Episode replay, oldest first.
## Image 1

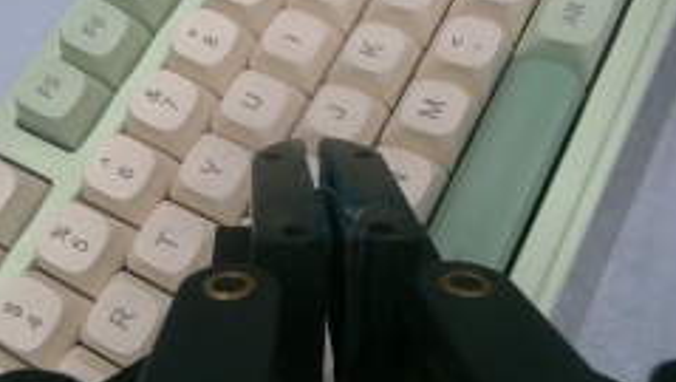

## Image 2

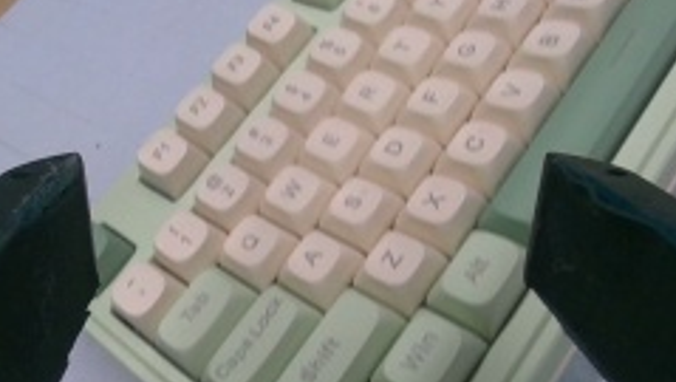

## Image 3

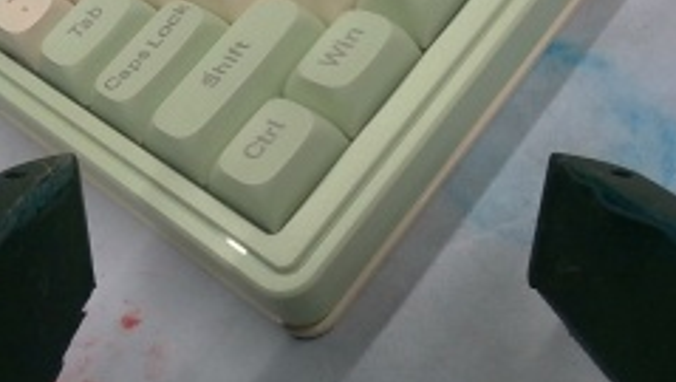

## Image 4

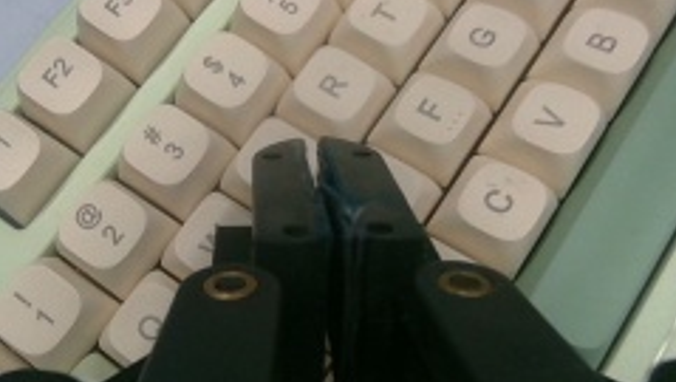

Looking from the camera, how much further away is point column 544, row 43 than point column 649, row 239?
2.1 cm.
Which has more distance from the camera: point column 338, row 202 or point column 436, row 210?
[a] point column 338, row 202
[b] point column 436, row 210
b
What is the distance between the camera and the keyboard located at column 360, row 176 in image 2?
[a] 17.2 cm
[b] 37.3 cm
a
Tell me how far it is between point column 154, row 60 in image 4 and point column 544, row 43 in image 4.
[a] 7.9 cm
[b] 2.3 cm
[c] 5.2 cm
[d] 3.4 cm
a
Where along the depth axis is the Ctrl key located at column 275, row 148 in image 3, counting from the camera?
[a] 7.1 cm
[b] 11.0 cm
b
